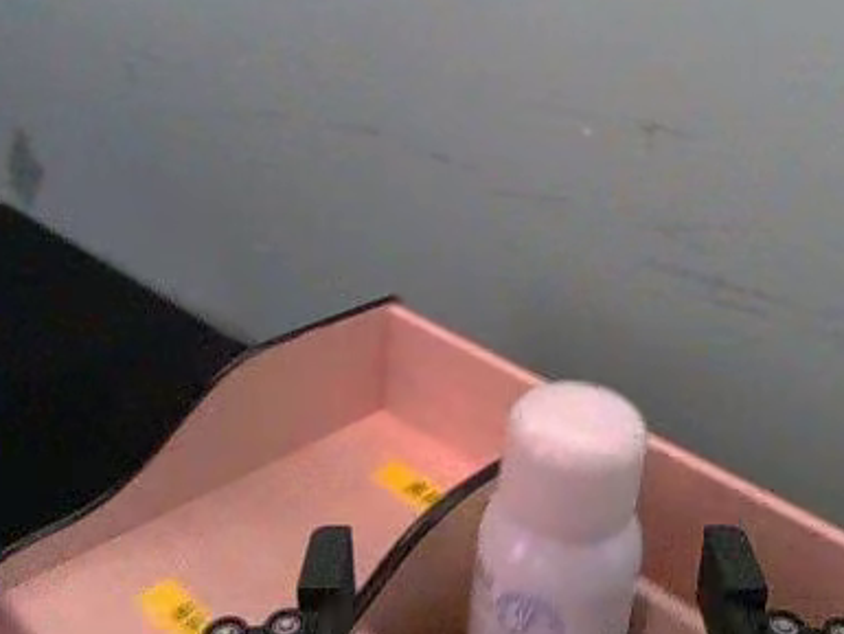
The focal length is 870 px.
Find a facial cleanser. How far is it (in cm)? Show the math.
Pixel: (555, 571)
Edges: (477, 546), (640, 567)
Span in the image = √((640 − 477)² + (567 − 546)²) = 164 px
True span ≈ 4.3 cm
Depth = focal length × true span / span in the image = 870 × 4.3 / 164 = 22.8 cm
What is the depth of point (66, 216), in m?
0.75
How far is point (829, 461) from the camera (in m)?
0.36
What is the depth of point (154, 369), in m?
0.57
